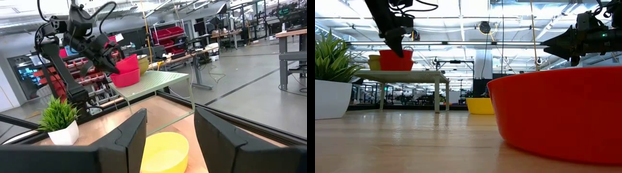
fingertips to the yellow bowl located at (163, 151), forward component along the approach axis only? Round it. About 19 cm
